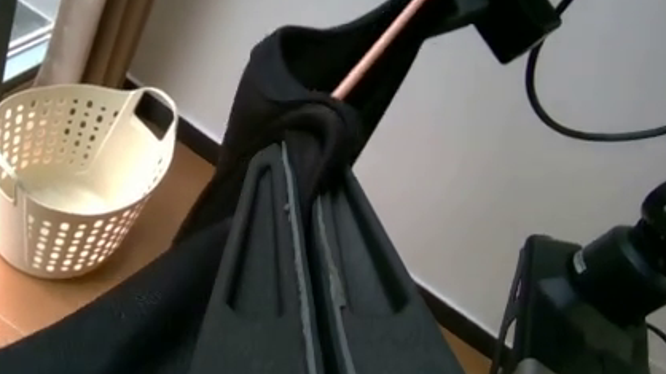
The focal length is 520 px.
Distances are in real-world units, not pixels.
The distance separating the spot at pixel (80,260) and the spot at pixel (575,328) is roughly 37.4 in.
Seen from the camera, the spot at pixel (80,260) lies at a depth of 42.0 in.
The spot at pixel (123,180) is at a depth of 46.3 in.
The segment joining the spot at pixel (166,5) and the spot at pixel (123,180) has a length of 19.3 in.
